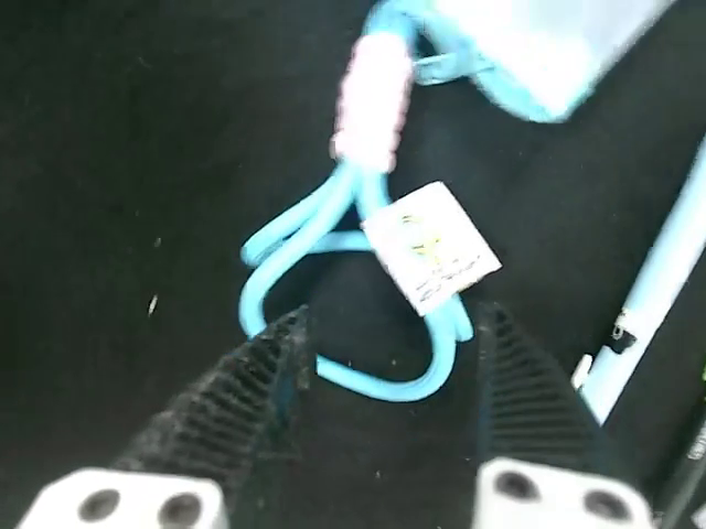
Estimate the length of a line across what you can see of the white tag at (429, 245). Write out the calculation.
Actual span ≈ 3.2 cm
Edges: (400, 199), (458, 291)
Span in the image = √((458 - 400)² + (291 - 199)²) = 109 px
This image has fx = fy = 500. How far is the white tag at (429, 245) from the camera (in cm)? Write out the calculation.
Depth = focal length · actual span / span in the image = 500 · 3.2 / 109 = 14.7 cm
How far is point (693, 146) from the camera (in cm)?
15.3
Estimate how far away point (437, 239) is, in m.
0.148
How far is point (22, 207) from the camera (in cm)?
15.1
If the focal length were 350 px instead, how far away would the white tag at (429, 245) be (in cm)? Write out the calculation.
Depth = focal length · actual span / span in the image = 350 · 3.2 / 109 = 10.3 cm
